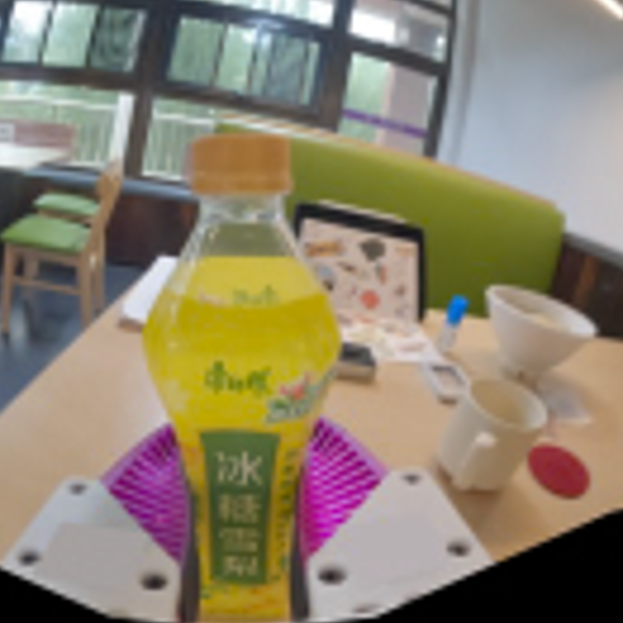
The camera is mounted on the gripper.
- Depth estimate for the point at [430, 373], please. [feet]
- I'd say 1.7ft.
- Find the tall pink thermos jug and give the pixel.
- I can't find the tall pink thermos jug in this picture.
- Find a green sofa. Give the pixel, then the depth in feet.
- [463, 216], 4.3ft
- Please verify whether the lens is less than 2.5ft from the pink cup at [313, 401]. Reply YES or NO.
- This photo doesn't show any pink cup.
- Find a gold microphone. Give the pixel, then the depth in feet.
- This photo doesn't show any gold microphone.
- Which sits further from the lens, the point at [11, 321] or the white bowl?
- The point at [11, 321] is further away.
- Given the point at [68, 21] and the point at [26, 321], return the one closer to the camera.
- Going with the point at [26, 321].
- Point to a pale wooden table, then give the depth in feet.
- [68, 430], 0.8ft
